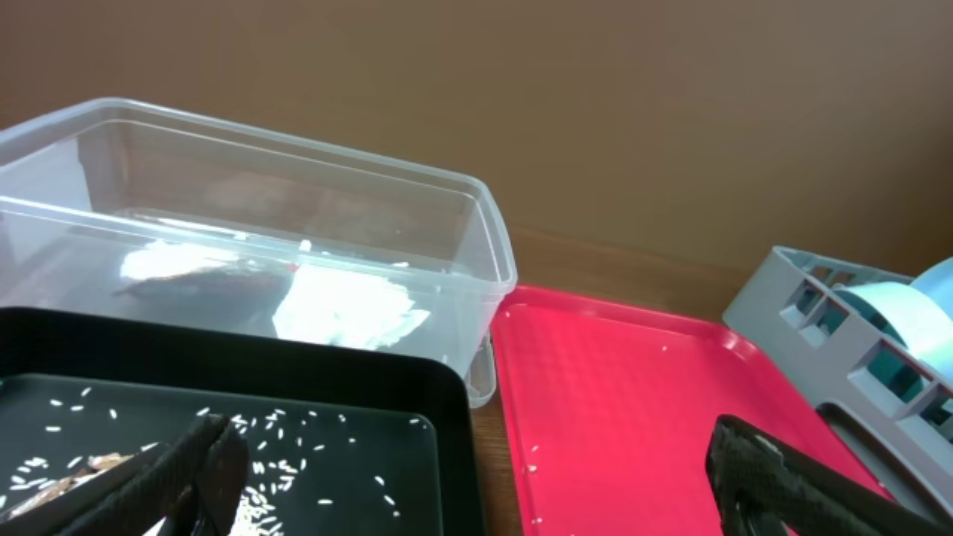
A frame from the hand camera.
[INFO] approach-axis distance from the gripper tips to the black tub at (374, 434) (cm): 15.3
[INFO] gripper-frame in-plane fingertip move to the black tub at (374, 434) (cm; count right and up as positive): (-6.3, -15.1)
